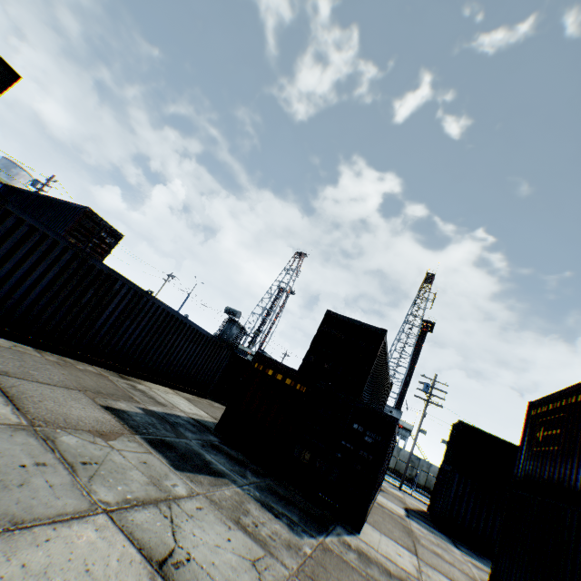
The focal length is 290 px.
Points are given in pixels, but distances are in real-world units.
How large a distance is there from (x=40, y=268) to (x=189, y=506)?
735cm

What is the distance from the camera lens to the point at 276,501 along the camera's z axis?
6.55 meters

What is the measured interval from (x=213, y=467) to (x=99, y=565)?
4.18 meters

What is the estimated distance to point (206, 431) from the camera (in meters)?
9.25

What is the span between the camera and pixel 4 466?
3.24 metres

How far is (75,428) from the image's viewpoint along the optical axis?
16.3 feet

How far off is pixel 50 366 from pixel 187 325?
5.82 metres

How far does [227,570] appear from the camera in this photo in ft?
11.5

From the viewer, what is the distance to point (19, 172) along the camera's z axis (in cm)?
4159

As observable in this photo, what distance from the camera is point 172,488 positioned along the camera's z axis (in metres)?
4.68

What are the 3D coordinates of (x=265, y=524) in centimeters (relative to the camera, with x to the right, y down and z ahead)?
(-45, 418, 520)

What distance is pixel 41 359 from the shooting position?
760cm

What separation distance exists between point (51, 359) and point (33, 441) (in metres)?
5.06

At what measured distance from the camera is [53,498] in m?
3.15

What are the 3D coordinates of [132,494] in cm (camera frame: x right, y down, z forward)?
(-216, 280, 399)

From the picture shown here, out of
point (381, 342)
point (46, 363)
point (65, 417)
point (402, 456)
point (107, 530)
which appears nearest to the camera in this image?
point (107, 530)

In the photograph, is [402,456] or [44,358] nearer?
[44,358]

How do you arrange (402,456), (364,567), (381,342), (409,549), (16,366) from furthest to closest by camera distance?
1. (402,456)
2. (381,342)
3. (409,549)
4. (16,366)
5. (364,567)

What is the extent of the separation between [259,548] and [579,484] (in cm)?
729

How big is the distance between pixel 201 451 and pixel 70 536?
15.3 ft

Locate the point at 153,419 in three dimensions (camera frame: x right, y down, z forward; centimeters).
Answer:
(-358, 339, 761)

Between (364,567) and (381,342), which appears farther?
(381,342)
